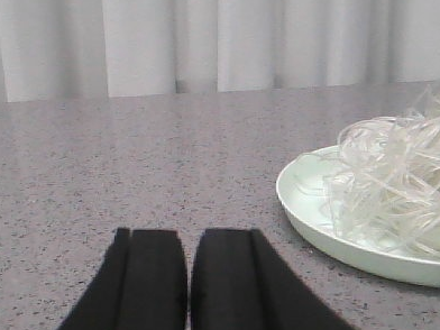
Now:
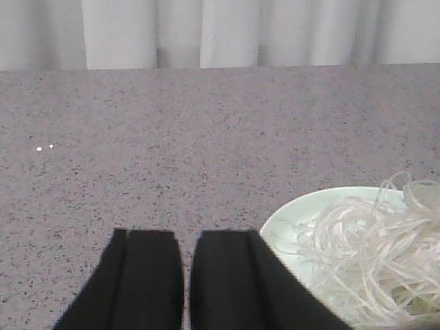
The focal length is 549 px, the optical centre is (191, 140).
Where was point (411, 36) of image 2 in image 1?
[423, 54]
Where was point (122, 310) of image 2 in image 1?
on the gripper
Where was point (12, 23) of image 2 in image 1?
[39, 55]
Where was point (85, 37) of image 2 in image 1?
[107, 67]
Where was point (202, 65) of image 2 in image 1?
[220, 89]
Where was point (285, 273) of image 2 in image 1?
on the gripper
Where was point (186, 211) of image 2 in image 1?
[208, 176]
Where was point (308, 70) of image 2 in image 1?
[324, 89]
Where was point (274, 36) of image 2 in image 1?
[288, 62]
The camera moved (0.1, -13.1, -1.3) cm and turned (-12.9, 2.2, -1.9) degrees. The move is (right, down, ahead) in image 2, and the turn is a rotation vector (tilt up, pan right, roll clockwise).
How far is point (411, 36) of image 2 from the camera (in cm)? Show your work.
Same point in image 1: (423, 54)
Lens distortion: small
Without the rotation = (423, 54) rotated by (12.9, -2.2, 1.9) degrees = (417, -69)
Disparity in y = -69 - 36 = -105 px
Pixels from centre = -69 - 140 = -209 px
Depth = (focal length * move down - pixels from centre * move ahead) / disparity = (549 * (-13.1) - (-209) * (-1.3)) / (-105) = (-7191.9 - 271.7) / (-105) = -7463.6 / (-105) = 71.1 cm
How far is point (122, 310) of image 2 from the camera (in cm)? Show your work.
Same point in image 1: it moves with the camera, so can't triangulate
Depth: about 8.6 cm
